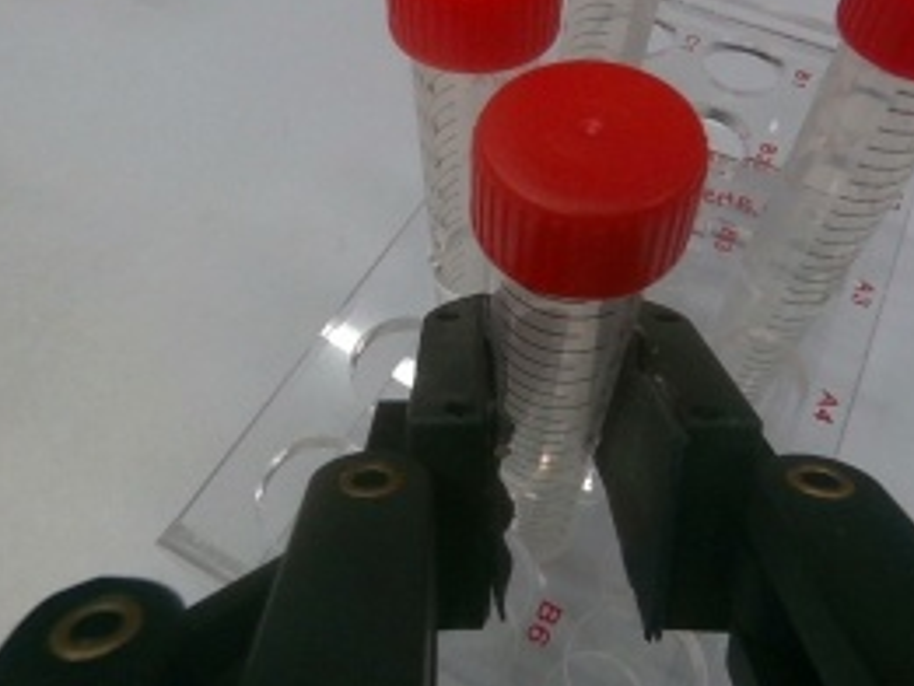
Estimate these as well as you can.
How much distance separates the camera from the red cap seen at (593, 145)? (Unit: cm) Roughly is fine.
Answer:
6 centimetres
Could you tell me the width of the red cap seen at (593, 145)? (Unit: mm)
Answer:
16 millimetres
